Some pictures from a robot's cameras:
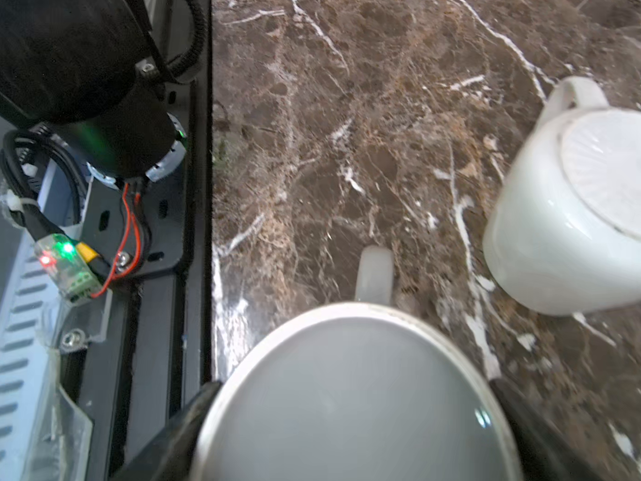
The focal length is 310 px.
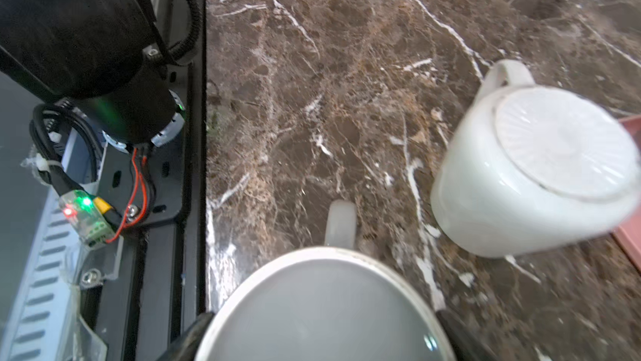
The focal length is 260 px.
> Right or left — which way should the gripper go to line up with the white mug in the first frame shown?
right
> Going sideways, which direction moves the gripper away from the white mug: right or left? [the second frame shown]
left
